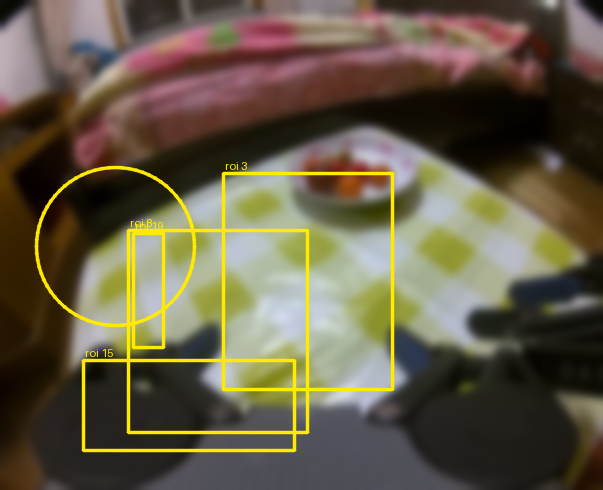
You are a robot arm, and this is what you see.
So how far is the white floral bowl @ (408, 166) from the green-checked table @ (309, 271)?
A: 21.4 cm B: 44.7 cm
A: 21.4 cm
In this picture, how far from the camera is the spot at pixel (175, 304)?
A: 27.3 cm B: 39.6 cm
A: 27.3 cm
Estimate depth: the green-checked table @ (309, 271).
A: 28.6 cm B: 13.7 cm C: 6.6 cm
A: 28.6 cm
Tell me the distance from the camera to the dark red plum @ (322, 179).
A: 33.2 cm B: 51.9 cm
A: 33.2 cm
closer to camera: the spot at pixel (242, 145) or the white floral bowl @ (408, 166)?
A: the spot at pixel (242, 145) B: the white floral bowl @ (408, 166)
B: the white floral bowl @ (408, 166)
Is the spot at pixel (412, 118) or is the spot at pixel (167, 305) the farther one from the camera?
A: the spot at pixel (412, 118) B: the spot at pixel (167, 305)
A: the spot at pixel (412, 118)
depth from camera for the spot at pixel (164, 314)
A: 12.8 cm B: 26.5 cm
B: 26.5 cm
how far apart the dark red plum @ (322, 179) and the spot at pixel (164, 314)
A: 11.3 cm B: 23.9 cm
B: 23.9 cm
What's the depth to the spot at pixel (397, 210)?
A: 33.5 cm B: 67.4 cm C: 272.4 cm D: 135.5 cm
A: 33.5 cm
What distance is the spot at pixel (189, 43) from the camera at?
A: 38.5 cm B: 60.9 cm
A: 38.5 cm
